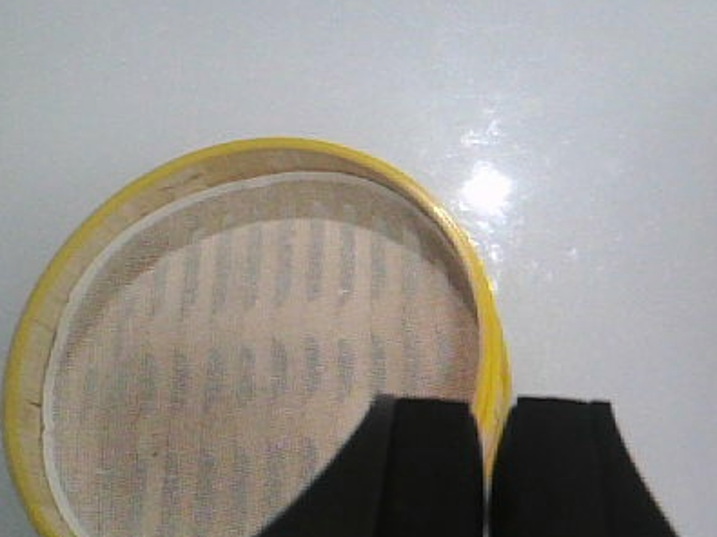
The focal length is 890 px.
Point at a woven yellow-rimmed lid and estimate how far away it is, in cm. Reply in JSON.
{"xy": [211, 334], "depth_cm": 44.6}
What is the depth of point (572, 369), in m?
0.446
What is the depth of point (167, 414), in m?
0.431
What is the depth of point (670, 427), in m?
0.428
